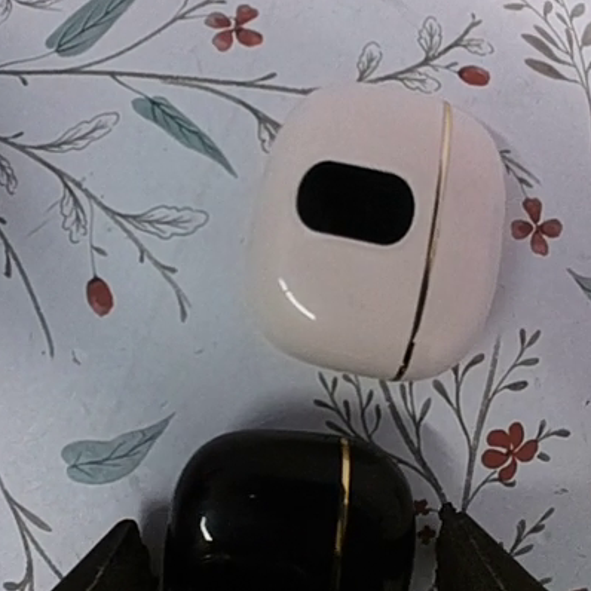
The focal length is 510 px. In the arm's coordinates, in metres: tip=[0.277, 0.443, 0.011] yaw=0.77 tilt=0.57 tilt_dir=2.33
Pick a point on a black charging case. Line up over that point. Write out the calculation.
Black charging case: pixel (291, 539)
Going straight down, the gripper lands at: (292, 544)
Error right in the picture: about 0.000 m
Error up in the picture: about 0.007 m
Picture right, in the arm's axes = (cos(yaw), sin(yaw)) = (cos(0.77), sin(0.77)) = (0.718, 0.696)
Picture up, in the arm's axes = (-sin(yaw), cos(yaw)) = (-0.696, 0.718)
Move = error right * picture right + error up * picture up = 0.000 * (0.718, 0.696) + 0.007 * (-0.696, 0.718) = (-0.005, 0.005) m
Target = tip + move = (0.277, 0.443) + (-0.005, 0.005) = (0.272, 0.448) m
Length of the move = sqrt((-0.005)^2 + 0.005^2) = 0.007 m
Lined up before moving (within 0.02 m)? 0.007 < 0.02, so yes
